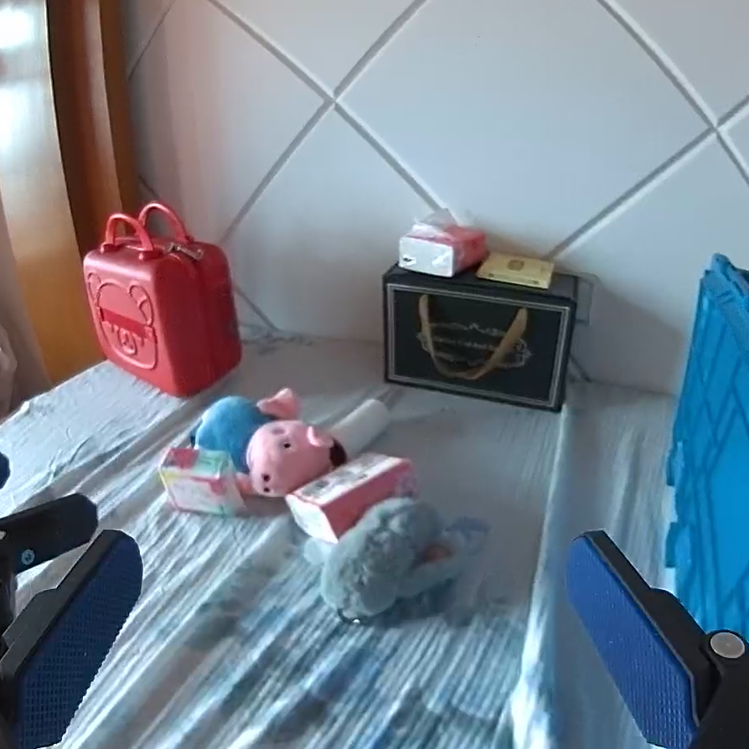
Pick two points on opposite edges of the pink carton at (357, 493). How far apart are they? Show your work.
Actual size ~ 13.8 cm
Endpoints: (299, 524), (412, 465)
Size in the image = sqrt((412 - 299)**2 + (524 - 465)**2) = 127 px
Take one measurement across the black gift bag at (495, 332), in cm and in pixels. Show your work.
Actual size ~ 28.3 cm
Endpoints: (382, 315), (571, 345)
Size in the image = sqrt((571 - 382)**2 + (345 - 315)**2) = 191 px
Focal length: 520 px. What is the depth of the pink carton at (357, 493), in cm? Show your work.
Depth = focal length * actual size / size in the image = 520 * 13.8 / 127 = 56.5 cm
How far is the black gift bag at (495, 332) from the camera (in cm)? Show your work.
Depth = focal length * actual size / size in the image = 520 * 28.3 / 191 = 77.0 cm
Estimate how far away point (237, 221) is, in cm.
98.8
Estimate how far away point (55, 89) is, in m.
0.882
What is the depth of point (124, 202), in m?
0.986
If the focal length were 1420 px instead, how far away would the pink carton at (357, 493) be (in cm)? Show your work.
Depth = focal length * actual size / size in the image = 1420 * 13.8 / 127 = 154.3 cm
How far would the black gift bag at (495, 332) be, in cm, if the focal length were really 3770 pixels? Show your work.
Depth = focal length * actual size / size in the image = 3770 * 28.3 / 191 = 558.6 cm
